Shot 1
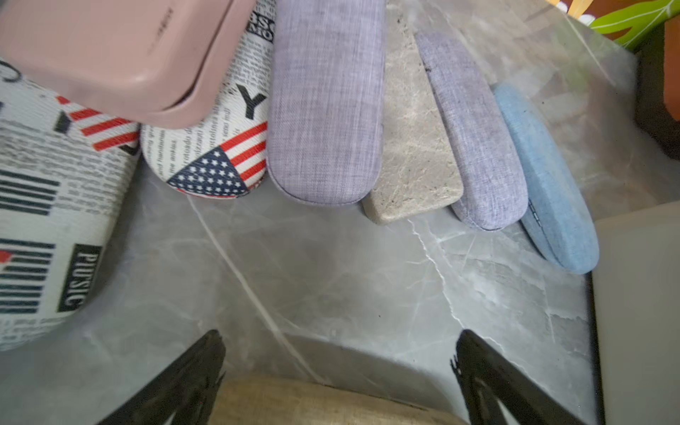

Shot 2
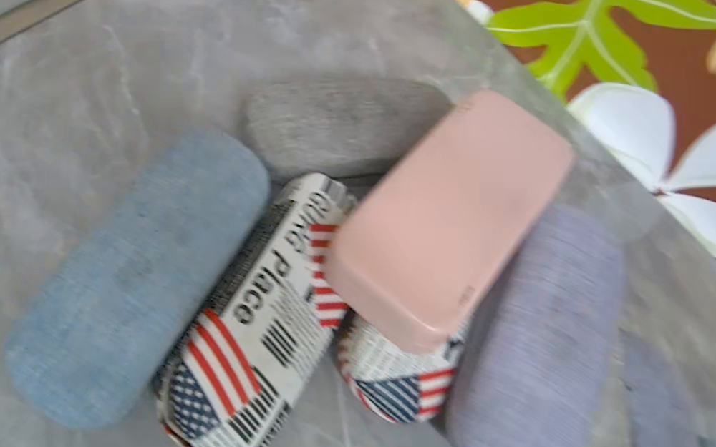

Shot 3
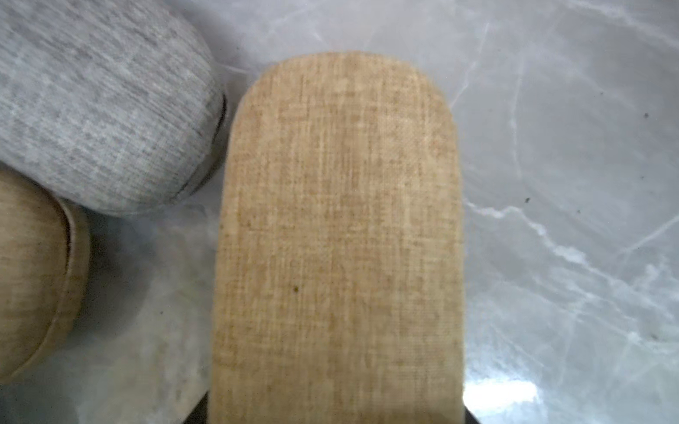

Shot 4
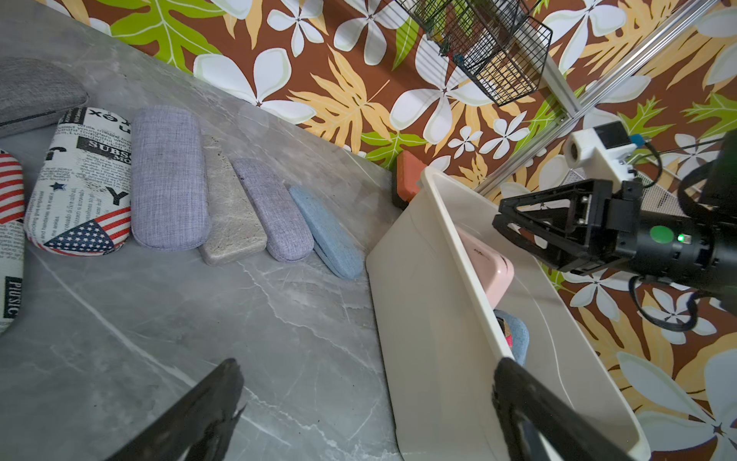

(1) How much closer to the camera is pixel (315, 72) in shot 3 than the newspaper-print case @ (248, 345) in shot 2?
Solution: 14.2 centimeters
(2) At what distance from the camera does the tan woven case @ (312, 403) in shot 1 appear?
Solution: 11.3 centimeters
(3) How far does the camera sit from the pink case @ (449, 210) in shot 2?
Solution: 26.6 centimeters
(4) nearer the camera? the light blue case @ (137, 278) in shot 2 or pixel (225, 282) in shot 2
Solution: The light blue case @ (137, 278) in shot 2
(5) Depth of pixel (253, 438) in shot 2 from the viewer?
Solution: 20.6 centimeters
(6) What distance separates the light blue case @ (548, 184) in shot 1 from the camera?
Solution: 18.4 centimeters
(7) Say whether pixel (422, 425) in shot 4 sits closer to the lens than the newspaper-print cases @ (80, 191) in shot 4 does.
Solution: No
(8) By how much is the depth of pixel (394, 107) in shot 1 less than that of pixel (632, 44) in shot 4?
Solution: 46.2 centimeters
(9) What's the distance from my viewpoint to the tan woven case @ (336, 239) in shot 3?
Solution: 6.2 centimeters
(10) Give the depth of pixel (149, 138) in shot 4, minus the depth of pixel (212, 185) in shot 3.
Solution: 15.1 centimeters
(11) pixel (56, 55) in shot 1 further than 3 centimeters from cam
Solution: Yes
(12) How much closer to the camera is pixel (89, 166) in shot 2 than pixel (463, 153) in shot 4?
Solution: 53.2 centimeters
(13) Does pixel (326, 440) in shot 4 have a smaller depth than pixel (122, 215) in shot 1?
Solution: No
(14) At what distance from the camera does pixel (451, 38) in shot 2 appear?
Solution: 46.6 centimeters
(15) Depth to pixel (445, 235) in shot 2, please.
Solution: 25.6 centimeters
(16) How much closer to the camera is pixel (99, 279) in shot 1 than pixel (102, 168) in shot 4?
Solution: 11.8 centimeters
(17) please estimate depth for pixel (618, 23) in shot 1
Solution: 36.0 centimeters
